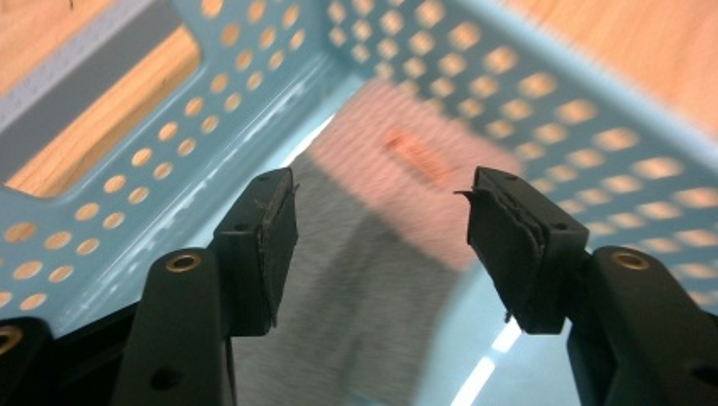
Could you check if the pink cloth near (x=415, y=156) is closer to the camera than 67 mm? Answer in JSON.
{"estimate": false}
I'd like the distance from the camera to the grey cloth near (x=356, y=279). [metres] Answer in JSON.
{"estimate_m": 0.16}
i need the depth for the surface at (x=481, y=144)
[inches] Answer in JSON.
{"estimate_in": 6}
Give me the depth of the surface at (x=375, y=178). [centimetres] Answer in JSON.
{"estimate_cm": 16}
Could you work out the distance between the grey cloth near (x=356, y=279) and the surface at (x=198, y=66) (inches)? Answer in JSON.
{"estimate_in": 4}
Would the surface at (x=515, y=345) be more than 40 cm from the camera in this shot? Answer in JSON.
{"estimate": false}
